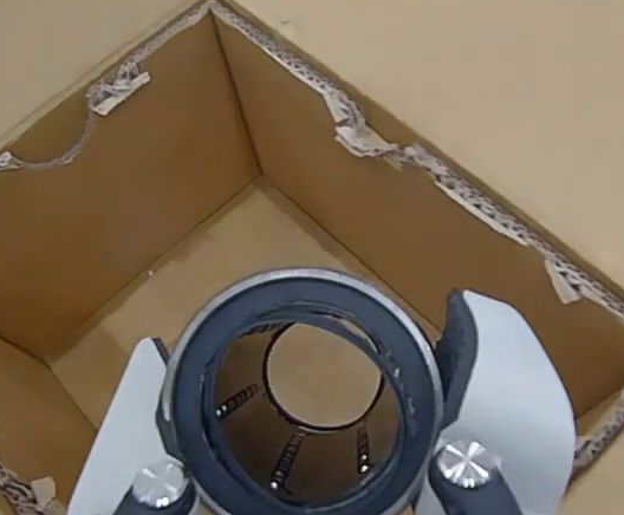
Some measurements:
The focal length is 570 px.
Between the point at 411,286 and the point at 488,53, the nearer to the camera turns out to be the point at 488,53.
The distance from the camera to the point at 176,87 is 34.8 cm.
Between the point at 519,145 and the point at 293,210, the greater distance from the camera belongs to the point at 293,210.
Looking at the point at 274,151 and the point at 602,344, what sits nearer the lens is the point at 602,344.
